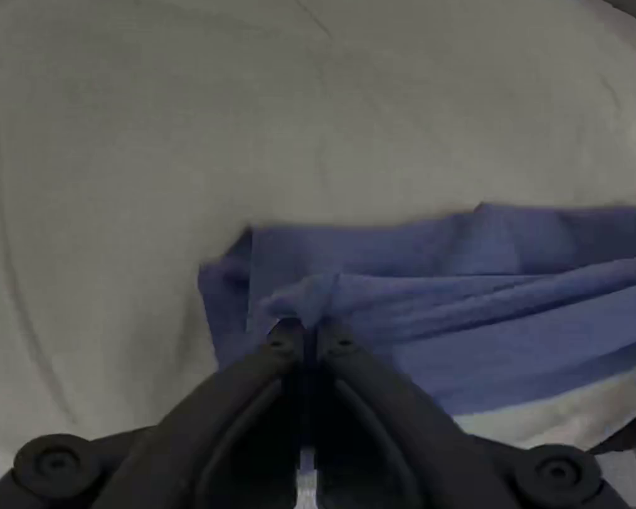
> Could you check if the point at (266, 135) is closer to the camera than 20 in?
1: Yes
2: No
1
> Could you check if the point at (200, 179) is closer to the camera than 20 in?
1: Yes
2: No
1
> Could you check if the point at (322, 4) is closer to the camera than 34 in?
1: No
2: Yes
2
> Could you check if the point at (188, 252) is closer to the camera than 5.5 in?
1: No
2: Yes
1
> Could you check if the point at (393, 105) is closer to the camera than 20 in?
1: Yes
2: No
1
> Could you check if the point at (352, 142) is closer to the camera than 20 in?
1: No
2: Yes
2
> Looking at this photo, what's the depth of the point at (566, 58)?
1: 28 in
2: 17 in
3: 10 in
2
